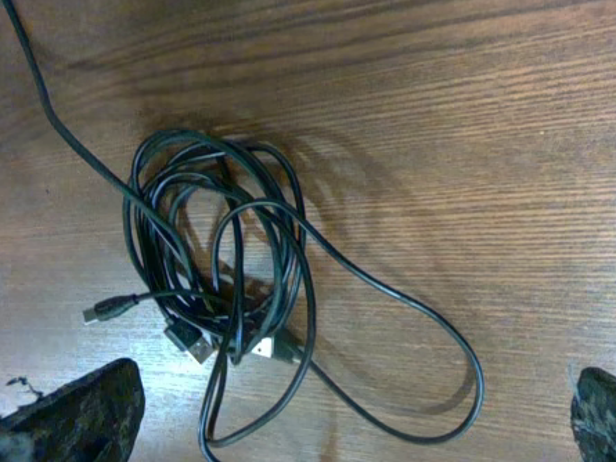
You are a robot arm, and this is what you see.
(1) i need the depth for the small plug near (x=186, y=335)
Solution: 25.3 centimeters
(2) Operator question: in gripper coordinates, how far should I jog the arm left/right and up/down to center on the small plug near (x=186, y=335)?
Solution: 10.0 centimeters to the left / 9.2 centimeters down
